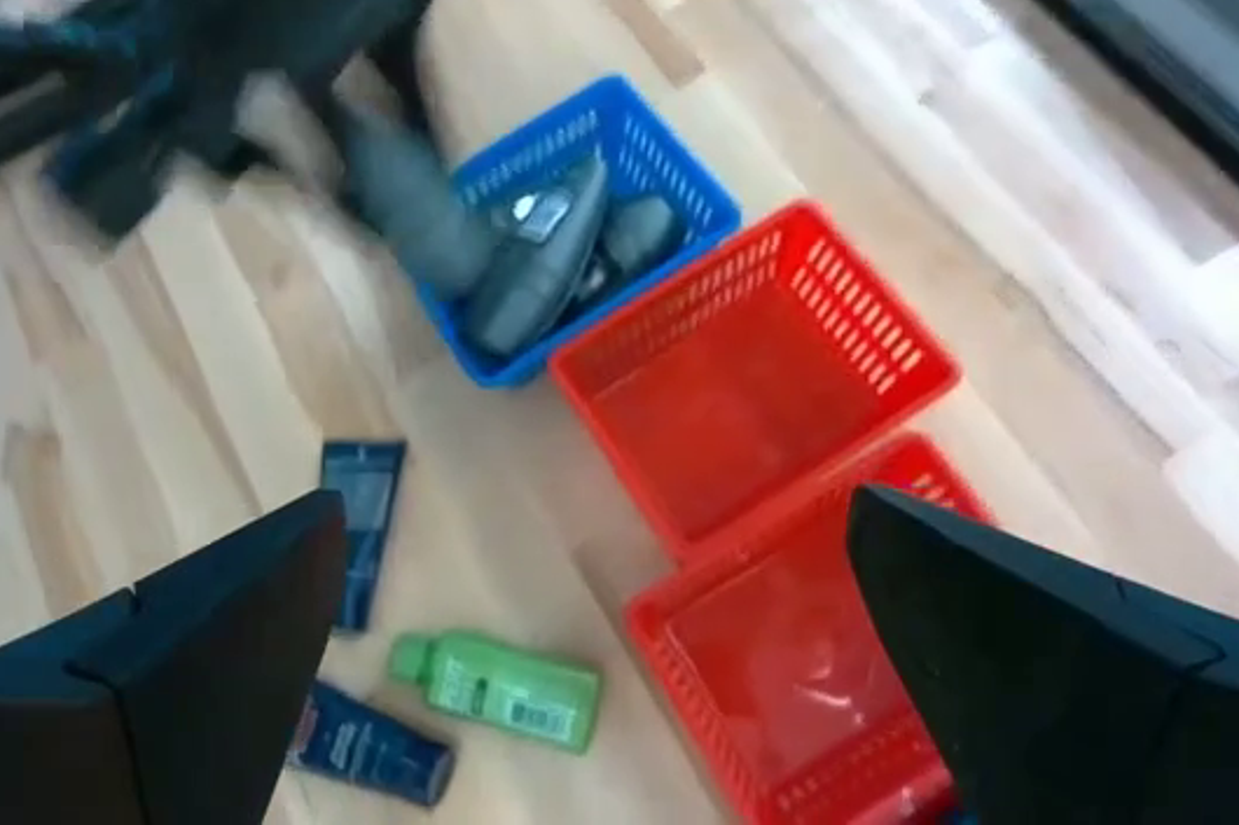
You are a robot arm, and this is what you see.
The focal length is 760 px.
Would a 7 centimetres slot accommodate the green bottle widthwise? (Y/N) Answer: Y.
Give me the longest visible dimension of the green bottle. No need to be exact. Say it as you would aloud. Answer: Ten centimetres.
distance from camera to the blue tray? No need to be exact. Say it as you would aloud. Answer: Forty-two centimetres.
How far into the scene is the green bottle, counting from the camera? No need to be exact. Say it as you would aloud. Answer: Thirty-four centimetres.
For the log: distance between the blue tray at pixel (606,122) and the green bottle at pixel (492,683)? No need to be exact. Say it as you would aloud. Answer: Thirty centimetres.
